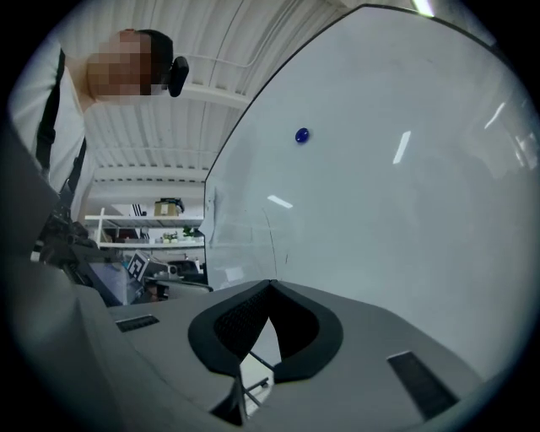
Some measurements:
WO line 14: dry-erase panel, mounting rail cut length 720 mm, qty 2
Q1. In this image, is the magnet @ (x=302, y=134) over 8.6 centimetres away from the camera?
A1. Yes.

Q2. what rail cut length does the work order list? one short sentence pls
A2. The work order lists a rail cut length of 720 mm.

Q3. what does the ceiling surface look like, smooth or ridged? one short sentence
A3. The ceiling is ridged, with parallel ribs running across it.

Q4. How far off is pixel (x=309, y=101) from whoever took this picture?
A4. ~20.8 centimetres.

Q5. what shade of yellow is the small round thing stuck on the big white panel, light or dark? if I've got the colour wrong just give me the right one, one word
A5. Blue

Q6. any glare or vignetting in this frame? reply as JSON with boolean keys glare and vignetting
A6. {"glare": true, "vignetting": true}

